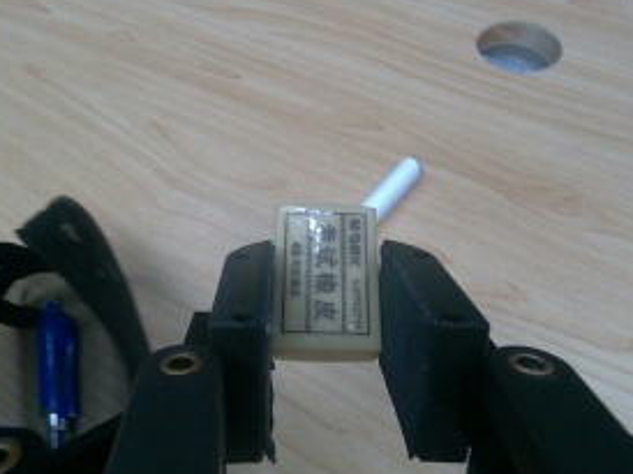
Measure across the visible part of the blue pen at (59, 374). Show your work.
Real size ≈ 1.6 cm
Edges: (38, 374), (75, 374)
Apparent size = 75 − 38 = 37 px
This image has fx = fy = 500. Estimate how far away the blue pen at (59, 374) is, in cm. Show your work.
Depth = focal length × real size ÷ apparent size = 500 × 1.6 ÷ 37 = 21.6 cm
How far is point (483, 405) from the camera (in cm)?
7.2
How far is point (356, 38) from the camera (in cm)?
32.9
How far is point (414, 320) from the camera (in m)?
0.081
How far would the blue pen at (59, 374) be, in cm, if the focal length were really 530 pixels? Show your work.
Depth = focal length × real size ÷ apparent size = 530 × 1.6 ÷ 37 = 22.9 cm
